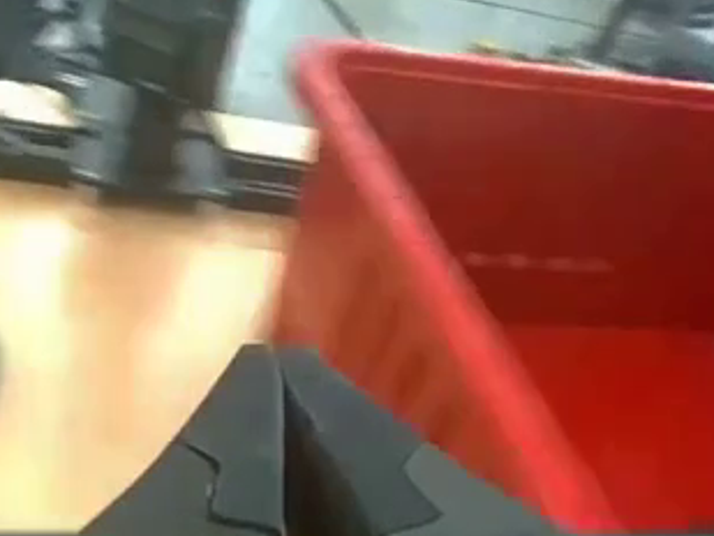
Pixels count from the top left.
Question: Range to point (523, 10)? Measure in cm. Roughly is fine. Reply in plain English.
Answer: Measured from the camera, point (523, 10) is 482 cm away.

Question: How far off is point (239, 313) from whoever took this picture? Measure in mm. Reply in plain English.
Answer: From the lens, point (239, 313) is about 547 mm away.

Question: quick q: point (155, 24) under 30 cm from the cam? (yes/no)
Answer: no

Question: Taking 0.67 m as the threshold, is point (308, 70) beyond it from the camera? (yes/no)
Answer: no

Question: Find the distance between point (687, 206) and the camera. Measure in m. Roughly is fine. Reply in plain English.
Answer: Point (687, 206) lies at roughly 0.60 m from the camera.

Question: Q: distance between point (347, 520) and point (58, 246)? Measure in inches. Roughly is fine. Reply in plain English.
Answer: Taking depth into account, point (347, 520) and point (58, 246) are 20 in apart.

